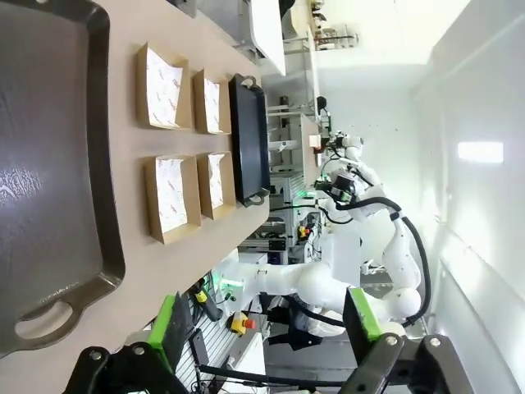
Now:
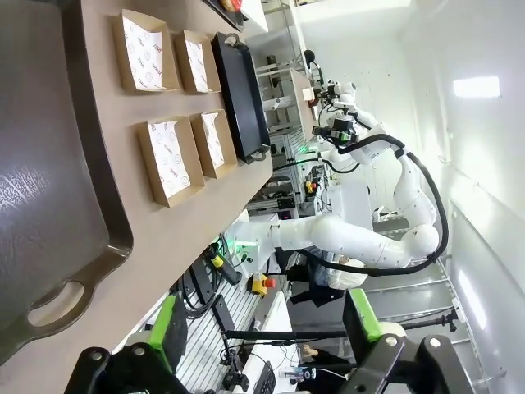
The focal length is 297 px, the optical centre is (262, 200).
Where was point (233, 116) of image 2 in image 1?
[238, 159]
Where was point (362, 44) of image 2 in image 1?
[375, 97]
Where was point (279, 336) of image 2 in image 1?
[251, 378]
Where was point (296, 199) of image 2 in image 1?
[288, 242]
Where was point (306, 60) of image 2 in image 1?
[317, 106]
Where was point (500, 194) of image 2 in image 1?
[491, 259]
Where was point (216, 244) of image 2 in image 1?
[202, 279]
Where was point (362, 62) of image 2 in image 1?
[371, 115]
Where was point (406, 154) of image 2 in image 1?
[401, 218]
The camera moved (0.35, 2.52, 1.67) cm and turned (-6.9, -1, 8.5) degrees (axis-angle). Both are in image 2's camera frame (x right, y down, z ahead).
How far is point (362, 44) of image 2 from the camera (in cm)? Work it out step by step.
Same point in image 1: (375, 97)
Lens distortion: too large to triangulate
Depth ≈ 385.7 cm
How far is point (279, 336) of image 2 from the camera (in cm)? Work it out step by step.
Same point in image 1: (251, 378)
Lens distortion: too large to triangulate
Depth ≈ 70.8 cm
